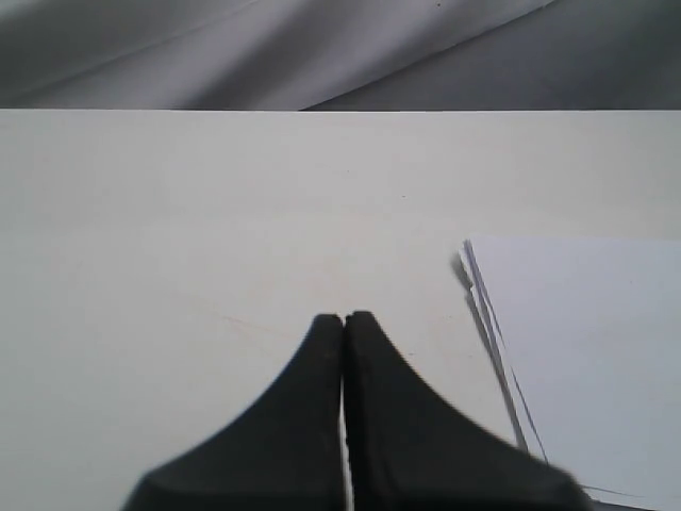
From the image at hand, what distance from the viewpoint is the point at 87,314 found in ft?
1.228

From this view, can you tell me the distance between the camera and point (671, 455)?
0.291 m

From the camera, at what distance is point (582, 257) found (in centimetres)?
42.3

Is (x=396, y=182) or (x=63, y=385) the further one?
(x=396, y=182)

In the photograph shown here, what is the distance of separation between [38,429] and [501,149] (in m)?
0.506

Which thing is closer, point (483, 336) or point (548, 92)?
point (483, 336)

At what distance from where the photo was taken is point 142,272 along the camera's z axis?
1.349 feet

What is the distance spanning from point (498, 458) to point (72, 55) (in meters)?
0.907

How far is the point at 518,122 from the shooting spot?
0.656m

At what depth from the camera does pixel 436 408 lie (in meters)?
0.077

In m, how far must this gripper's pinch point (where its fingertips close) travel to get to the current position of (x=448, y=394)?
0.227

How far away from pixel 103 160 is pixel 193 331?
0.280 m

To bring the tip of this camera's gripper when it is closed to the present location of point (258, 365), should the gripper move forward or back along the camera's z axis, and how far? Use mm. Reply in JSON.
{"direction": "forward", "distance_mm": 221}

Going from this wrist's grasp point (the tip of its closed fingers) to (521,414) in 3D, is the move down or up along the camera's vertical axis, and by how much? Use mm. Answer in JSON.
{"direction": "down", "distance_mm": 76}

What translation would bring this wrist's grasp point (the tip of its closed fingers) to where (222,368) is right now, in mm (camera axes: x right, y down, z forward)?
(-76, 56, 219)

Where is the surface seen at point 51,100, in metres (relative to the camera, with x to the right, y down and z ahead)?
(-0.458, -0.209, 0.844)

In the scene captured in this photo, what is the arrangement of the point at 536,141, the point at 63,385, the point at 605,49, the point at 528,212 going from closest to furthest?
the point at 63,385
the point at 528,212
the point at 536,141
the point at 605,49

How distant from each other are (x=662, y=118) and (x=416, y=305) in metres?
0.489

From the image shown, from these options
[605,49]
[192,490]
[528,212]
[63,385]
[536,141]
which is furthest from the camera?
[605,49]

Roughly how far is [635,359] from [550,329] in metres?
0.053

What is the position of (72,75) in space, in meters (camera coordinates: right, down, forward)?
(-0.414, -0.244, 0.825)

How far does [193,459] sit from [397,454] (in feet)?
0.078

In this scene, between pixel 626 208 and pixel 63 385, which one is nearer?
pixel 63 385

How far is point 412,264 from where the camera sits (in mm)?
426

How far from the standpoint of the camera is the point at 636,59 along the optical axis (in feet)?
3.232

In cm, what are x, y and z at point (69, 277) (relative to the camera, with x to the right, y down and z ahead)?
(-20.6, 3.5, 40.4)

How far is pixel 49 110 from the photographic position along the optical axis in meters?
0.656
